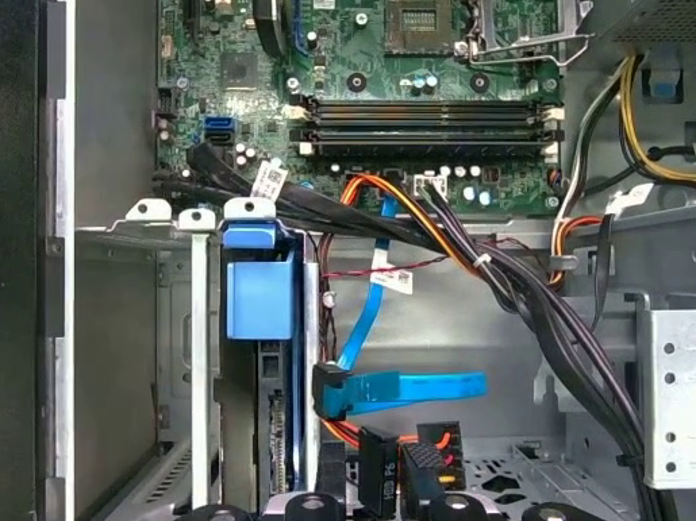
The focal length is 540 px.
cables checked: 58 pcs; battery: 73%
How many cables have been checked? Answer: 58 pcs
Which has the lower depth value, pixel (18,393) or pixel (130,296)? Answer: Pixel (18,393)
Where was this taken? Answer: Inside an open computer case.
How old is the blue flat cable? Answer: Can't tell from the photo.
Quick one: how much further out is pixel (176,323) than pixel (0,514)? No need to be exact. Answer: 17 cm
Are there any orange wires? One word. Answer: Yes
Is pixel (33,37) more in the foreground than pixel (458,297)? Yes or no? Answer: Yes
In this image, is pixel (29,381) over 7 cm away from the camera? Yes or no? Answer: Yes
